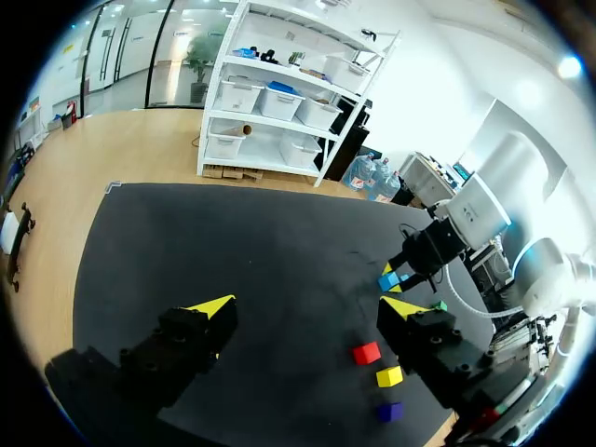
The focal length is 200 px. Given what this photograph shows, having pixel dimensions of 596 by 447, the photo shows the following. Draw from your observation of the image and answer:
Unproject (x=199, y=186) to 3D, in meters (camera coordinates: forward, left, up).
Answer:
(0.368, 0.228, 0.087)

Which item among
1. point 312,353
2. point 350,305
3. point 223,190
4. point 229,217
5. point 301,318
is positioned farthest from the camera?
point 223,190

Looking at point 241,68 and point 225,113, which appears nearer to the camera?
point 225,113

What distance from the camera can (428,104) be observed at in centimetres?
189.1

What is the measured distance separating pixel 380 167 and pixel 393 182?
232 mm

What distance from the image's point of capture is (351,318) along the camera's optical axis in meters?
0.310

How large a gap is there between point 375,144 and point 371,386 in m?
2.609

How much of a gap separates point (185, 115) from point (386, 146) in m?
2.811

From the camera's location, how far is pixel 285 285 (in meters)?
0.307

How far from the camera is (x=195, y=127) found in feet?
6.091

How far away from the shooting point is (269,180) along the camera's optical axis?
1.693 metres

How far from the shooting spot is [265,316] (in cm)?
25.9

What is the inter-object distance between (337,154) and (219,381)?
195.4 centimetres

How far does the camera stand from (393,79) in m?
1.646

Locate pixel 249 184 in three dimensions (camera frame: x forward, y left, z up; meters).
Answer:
(1.557, 0.480, 0.356)

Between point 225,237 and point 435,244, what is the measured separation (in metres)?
0.349

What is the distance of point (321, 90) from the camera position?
1.546 metres

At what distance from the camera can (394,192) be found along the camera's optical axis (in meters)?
1.989

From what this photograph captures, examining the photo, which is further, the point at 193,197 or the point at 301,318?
the point at 193,197

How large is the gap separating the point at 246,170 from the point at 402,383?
65.73 inches

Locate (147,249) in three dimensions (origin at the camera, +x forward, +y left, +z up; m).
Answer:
(0.235, 0.253, -0.034)

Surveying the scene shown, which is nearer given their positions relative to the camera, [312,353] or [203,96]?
[312,353]

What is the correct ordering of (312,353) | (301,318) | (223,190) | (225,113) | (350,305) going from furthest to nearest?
1. (225,113)
2. (223,190)
3. (350,305)
4. (301,318)
5. (312,353)
